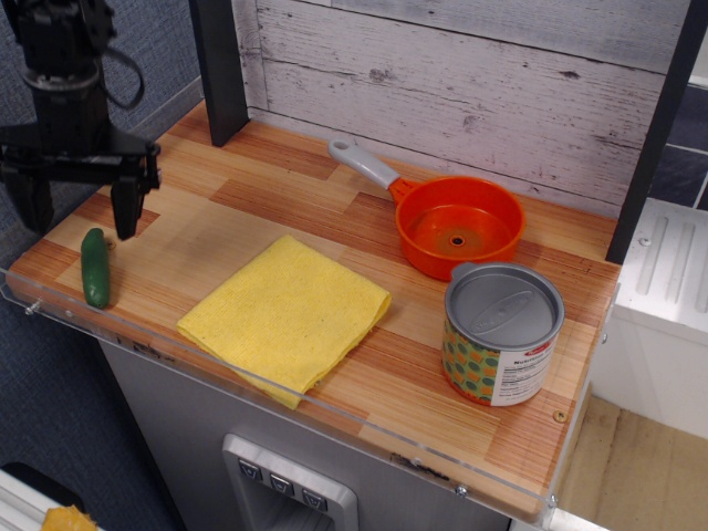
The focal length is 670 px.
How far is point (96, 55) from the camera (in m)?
0.368
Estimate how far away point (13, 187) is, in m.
0.407
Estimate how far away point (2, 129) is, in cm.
40.1
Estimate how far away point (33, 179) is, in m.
0.410
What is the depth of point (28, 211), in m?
0.420
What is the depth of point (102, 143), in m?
0.406
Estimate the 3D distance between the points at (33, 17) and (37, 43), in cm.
1.4
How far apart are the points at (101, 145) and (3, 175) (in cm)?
6.1
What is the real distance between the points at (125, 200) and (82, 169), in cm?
3.2
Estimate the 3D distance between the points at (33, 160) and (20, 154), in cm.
1.0
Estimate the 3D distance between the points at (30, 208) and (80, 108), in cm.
8.2
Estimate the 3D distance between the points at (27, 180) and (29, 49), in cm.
8.4
